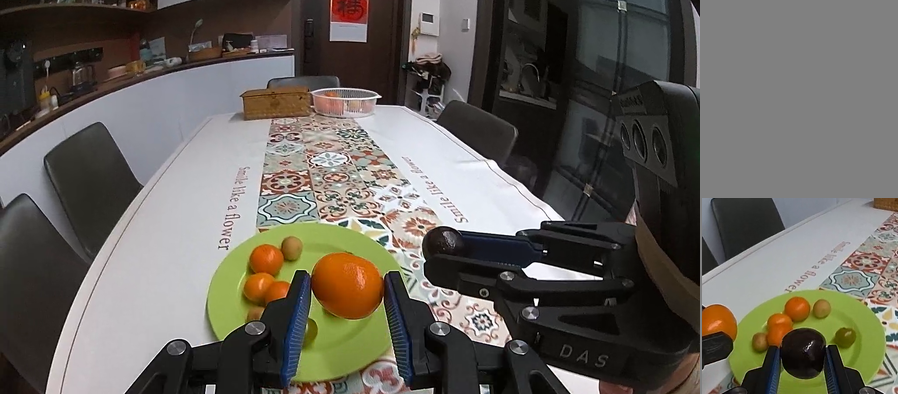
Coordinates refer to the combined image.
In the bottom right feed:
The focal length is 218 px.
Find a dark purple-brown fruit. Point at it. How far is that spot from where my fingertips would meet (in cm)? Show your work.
Where the fingertips would meet: at (804, 352), depth ~ 12.9 cm
Dark purple-brown fruit: at (803, 357), depth ~ 11.4 cm
Ahead = object depth - fingertip depth = 11.4 - 12.9 = -1.5 cm
Right of the fingertips ~ 0.0 cm
Down from the fingertips ~ -0.1 cm
Distance = sqrt(ahead**2 + right**2 + down**2) = sqrt((-1.5)**2 + 0.0**2 + (-0.1)**2) = 1.5 cm
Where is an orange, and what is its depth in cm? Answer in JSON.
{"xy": [715, 320], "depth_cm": 13.4}
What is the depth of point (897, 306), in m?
0.359
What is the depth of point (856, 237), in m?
0.632
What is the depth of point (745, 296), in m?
0.436
